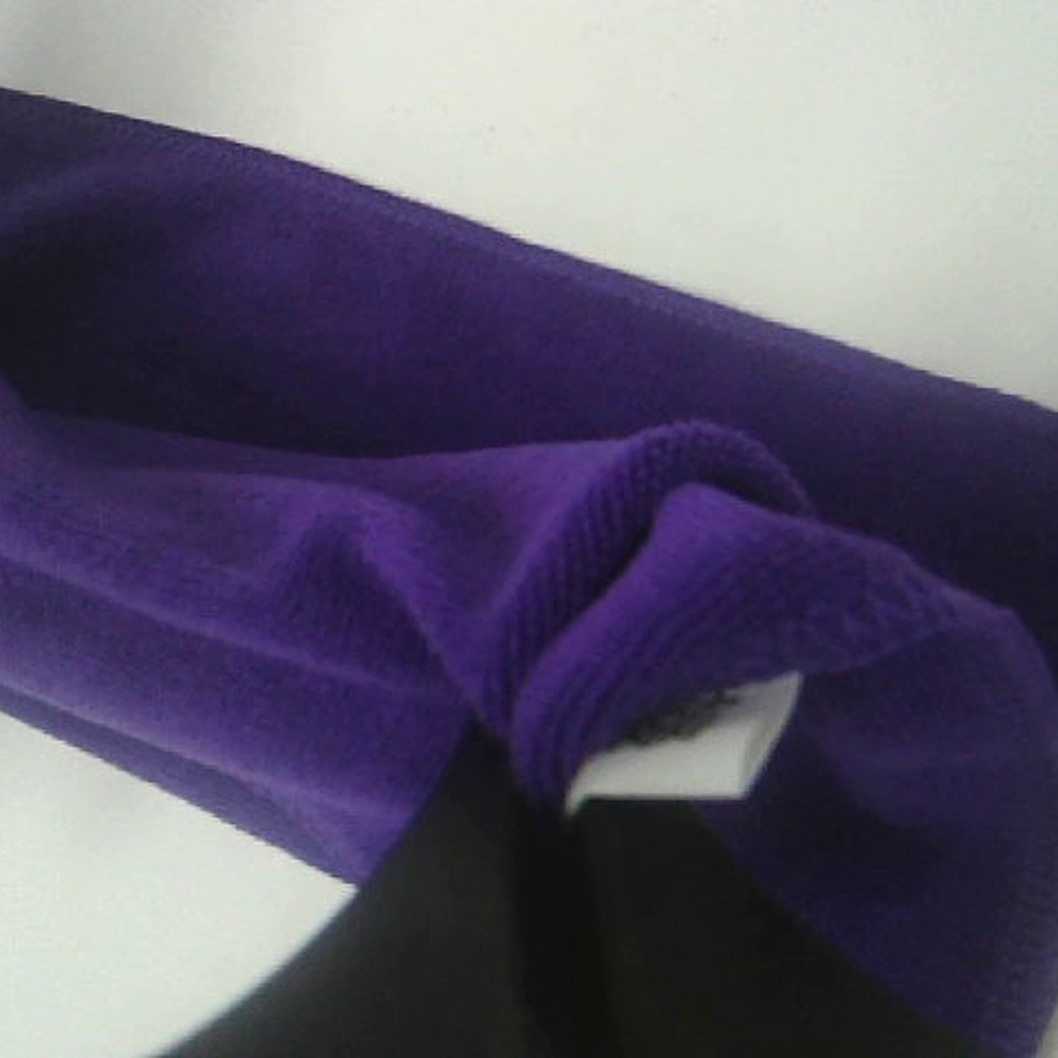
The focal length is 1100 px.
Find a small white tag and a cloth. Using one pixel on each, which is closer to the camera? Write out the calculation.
Small white tag: at (646, 772), depth ≈ 9.8 cm
Cloth: at (150, 424), depth ≈ 22.4 cm
Depths: 9.8 < 22.4
Closer: small white tag
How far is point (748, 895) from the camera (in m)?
0.079
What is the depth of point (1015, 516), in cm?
17.9
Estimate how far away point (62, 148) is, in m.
0.233
